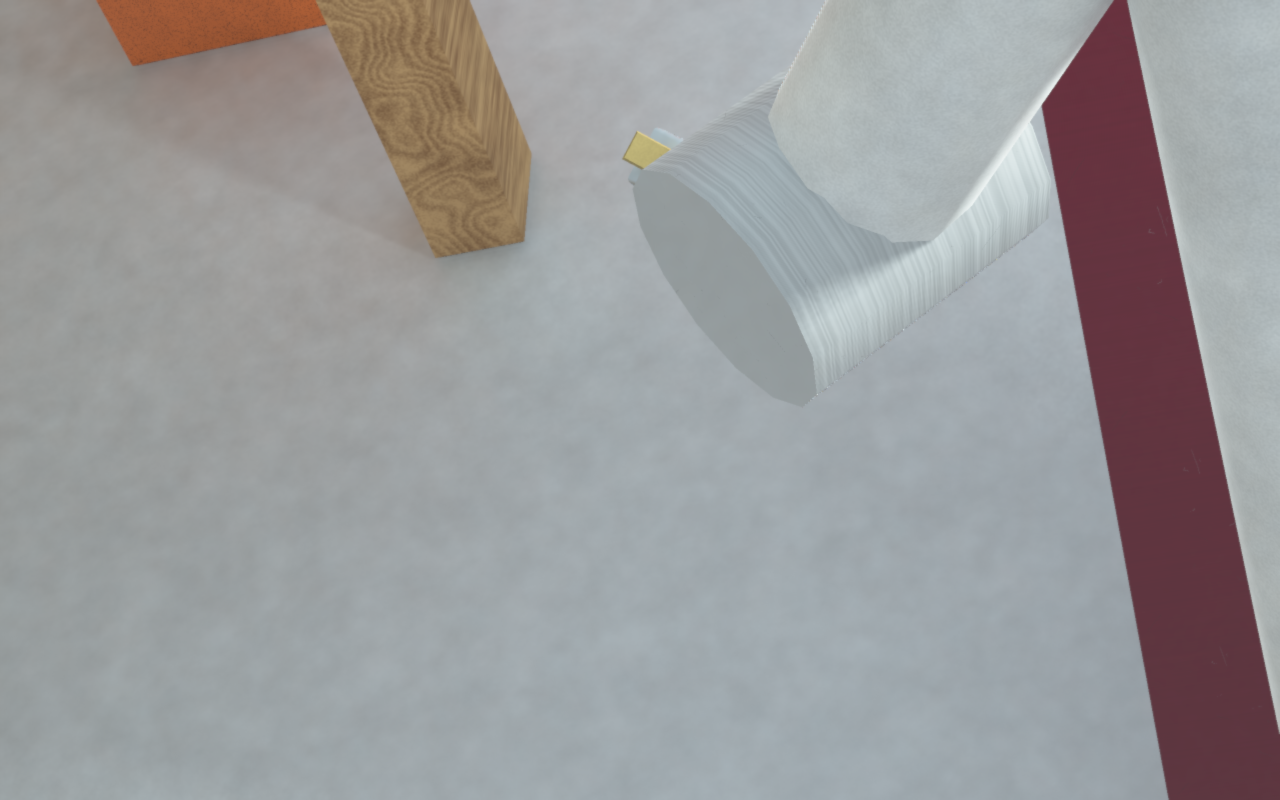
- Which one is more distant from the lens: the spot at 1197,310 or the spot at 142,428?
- the spot at 142,428
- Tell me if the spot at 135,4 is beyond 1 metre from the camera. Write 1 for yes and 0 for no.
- 1
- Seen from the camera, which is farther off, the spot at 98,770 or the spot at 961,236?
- the spot at 98,770
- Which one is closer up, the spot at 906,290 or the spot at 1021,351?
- the spot at 906,290
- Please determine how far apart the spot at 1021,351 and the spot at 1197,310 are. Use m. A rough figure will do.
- 1.6 metres
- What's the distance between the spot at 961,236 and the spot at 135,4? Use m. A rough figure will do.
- 2.3 metres
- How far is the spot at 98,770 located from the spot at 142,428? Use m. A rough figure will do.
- 0.4 metres
